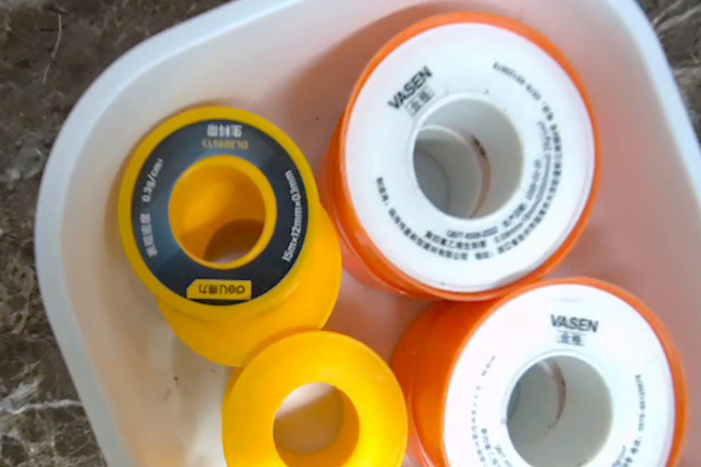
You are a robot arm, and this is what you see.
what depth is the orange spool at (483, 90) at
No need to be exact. 0.15 m
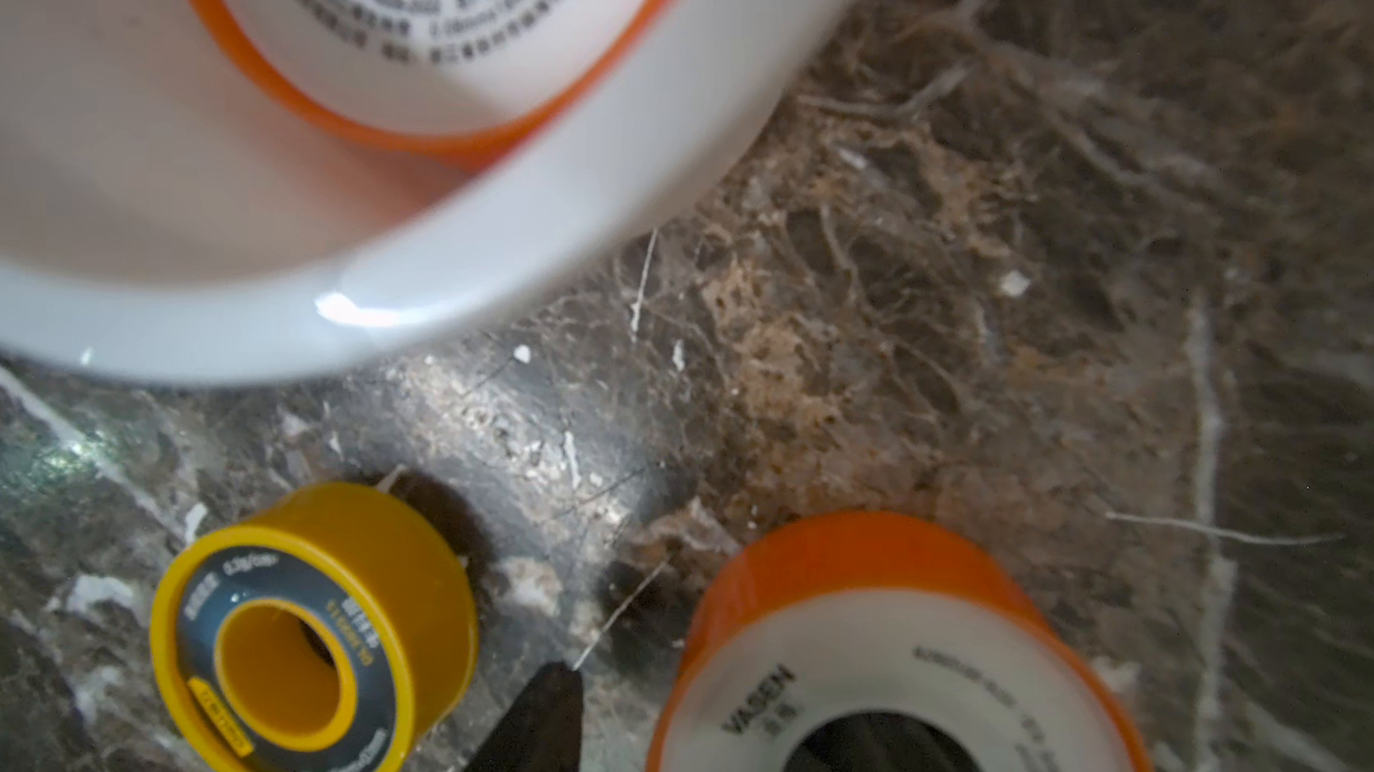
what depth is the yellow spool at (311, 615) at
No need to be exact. 0.09 m
